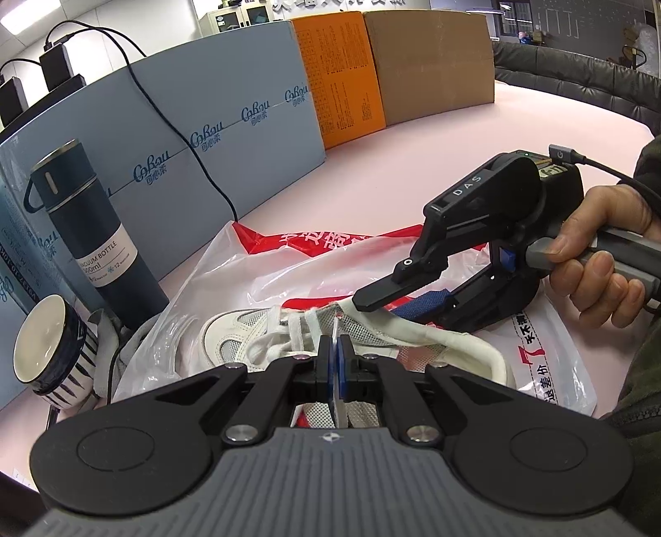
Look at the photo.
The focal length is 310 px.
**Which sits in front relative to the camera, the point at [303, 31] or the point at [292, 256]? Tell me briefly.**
Should be the point at [292, 256].

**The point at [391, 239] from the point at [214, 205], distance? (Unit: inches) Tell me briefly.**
10.4 inches or so.

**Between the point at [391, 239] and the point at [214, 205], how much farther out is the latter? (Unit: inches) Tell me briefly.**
My estimate is 4.4 inches.

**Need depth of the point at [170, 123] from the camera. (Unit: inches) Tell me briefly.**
I'd estimate 12.8 inches.

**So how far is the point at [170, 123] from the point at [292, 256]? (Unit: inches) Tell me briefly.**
Around 9.4 inches.

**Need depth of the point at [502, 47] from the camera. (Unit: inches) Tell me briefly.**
The camera is 59.3 inches from the point at [502, 47].

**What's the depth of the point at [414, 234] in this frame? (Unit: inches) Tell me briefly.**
Estimated at 12.1 inches.

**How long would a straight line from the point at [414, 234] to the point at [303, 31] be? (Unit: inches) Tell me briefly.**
My estimate is 18.5 inches.

